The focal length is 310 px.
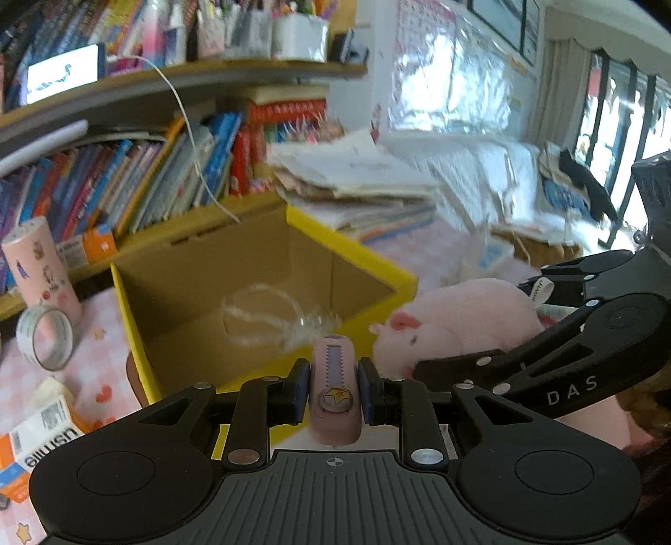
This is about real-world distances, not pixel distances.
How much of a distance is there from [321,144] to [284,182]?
0.617 ft

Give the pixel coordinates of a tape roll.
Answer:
[44,338]

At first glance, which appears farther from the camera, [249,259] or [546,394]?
[249,259]

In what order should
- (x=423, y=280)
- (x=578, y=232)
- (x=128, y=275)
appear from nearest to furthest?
(x=128, y=275)
(x=423, y=280)
(x=578, y=232)

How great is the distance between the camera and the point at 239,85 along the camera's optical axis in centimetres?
54.8

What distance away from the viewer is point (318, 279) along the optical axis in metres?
0.405

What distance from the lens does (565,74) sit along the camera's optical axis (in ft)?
6.467

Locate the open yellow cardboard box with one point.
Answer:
(139, 340)

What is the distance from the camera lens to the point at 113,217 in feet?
1.479

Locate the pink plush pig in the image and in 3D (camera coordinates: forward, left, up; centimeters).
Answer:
(461, 323), at (16.6, -7.0, -1.9)

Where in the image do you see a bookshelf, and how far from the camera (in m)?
[147,185], 0.471 m

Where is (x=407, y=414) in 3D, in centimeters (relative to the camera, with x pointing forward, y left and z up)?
(7.8, -1.9, -3.3)

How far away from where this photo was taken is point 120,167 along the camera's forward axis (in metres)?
0.420

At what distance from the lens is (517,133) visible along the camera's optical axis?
7.285ft

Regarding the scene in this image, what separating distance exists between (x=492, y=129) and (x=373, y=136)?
1756mm

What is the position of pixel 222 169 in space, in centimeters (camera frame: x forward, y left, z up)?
(57.5, 23.4, 24.4)

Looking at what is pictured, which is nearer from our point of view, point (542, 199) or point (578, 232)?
point (578, 232)

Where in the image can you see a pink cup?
[40,264]

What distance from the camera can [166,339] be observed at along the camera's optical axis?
1.140 ft

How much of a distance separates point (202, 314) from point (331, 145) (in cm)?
46.9

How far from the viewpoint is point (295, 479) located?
53 millimetres

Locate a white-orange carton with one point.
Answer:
[38,445]

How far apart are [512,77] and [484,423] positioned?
2.716m
